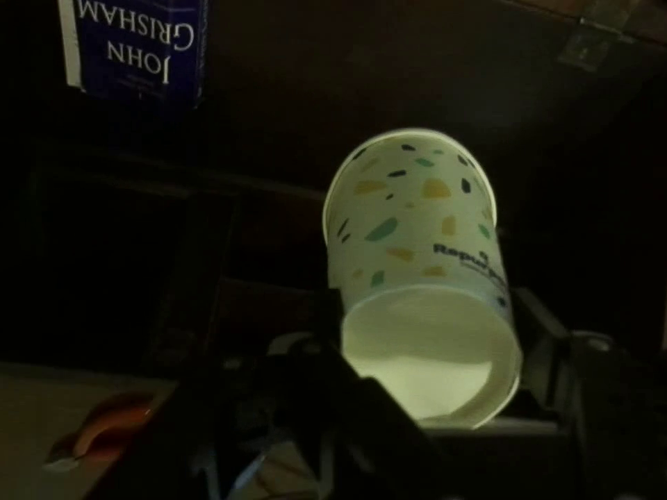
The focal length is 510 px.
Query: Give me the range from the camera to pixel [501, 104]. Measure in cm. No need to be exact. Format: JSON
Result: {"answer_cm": 45}
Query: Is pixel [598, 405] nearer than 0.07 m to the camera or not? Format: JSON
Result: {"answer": false}
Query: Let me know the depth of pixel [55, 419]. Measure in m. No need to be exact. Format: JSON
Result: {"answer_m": 0.34}
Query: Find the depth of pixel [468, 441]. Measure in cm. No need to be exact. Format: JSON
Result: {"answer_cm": 9}
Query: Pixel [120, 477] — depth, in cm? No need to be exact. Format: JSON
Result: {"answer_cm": 8}
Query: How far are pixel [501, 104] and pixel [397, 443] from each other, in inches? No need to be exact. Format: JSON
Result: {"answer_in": 17}
